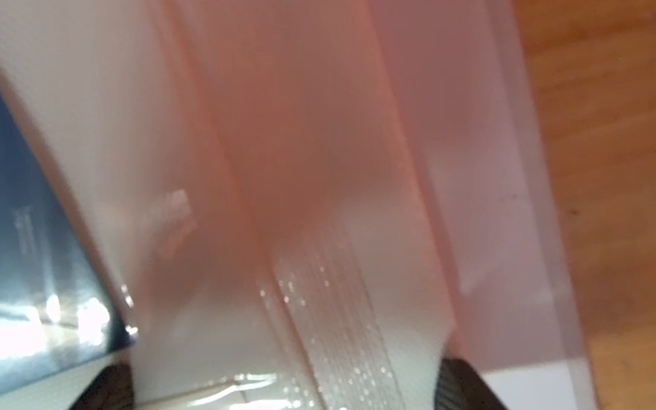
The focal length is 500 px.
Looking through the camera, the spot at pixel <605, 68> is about 88 mm away.
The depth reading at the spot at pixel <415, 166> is 93 mm.
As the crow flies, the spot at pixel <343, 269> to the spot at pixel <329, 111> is 29 mm.
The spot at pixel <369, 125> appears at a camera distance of 90 mm.
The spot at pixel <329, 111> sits 89 mm from the camera.
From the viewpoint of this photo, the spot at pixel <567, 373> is 113 mm away.
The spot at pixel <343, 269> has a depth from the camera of 100 mm.
